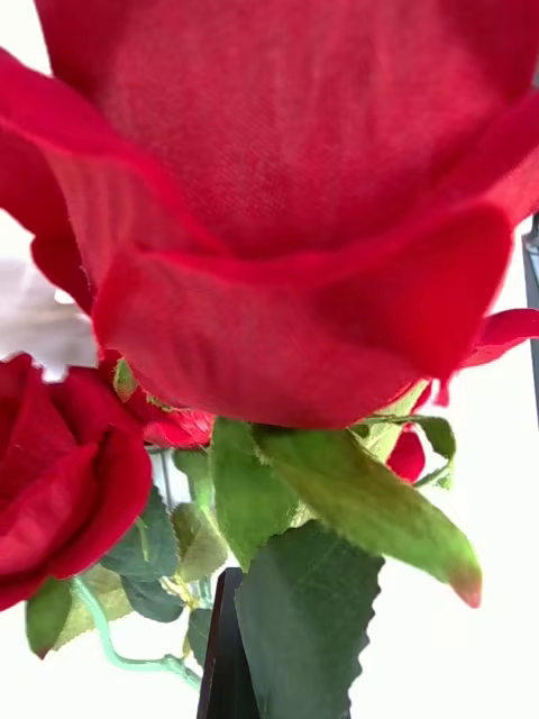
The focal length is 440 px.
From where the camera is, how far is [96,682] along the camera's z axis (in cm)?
20.8

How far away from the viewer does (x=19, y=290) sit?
194 millimetres

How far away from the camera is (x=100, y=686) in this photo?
209 mm

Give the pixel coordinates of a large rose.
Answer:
(292,190)

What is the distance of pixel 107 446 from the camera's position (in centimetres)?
11.1

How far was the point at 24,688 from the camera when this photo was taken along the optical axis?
19.4cm

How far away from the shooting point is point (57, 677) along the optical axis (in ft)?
0.660

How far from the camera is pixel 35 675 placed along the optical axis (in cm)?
19.7
